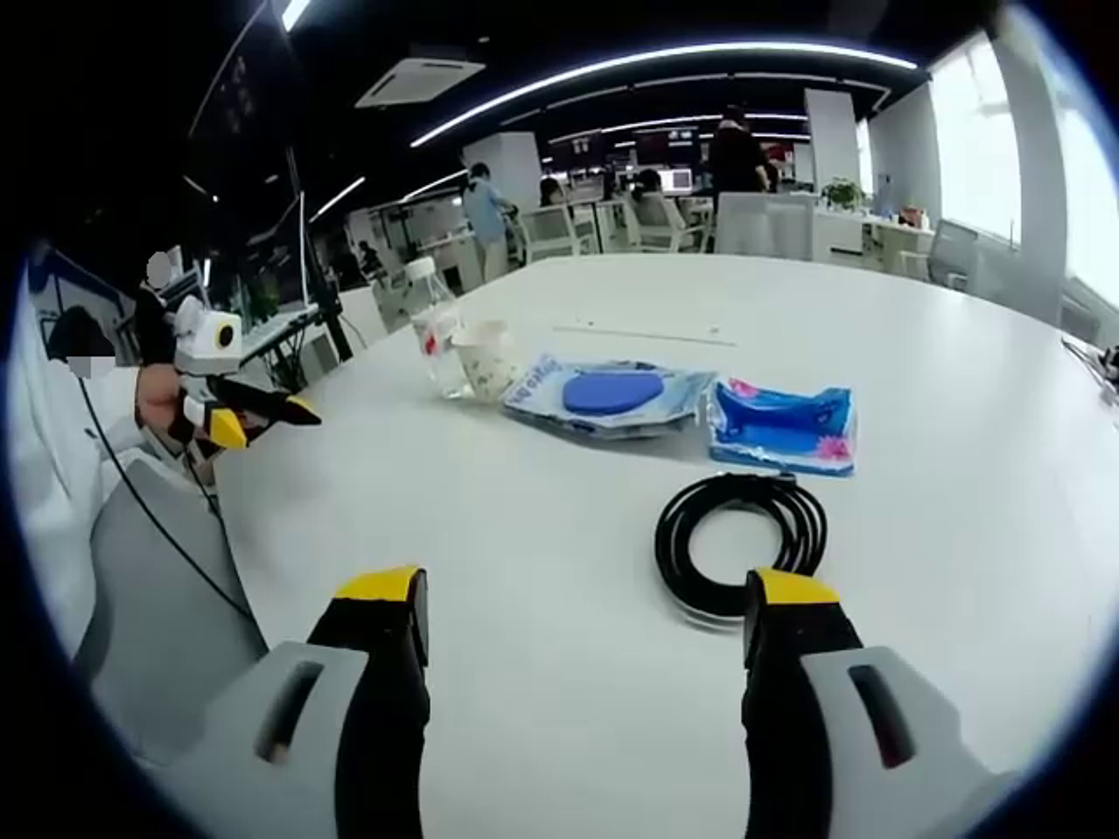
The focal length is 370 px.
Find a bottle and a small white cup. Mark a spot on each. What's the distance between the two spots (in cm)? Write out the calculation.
Bottle: at (432, 306), depth ~ 38.8 cm
Small white cup: at (499, 366), depth ~ 39.4 cm
Gap in the image plane ~ 10.7 cm
Depth gap = 39.4 - 38.8 = 0.6 cm
Total distance = sqrt(gap in the image plane**2 + depth gap**2) = sqrt(10.7**2 + 0.6**2) = 10.7 cm
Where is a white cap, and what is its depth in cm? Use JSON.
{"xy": [417, 270], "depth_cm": 37.2}
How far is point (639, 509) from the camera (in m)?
0.259
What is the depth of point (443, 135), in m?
4.225
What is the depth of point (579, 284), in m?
0.827
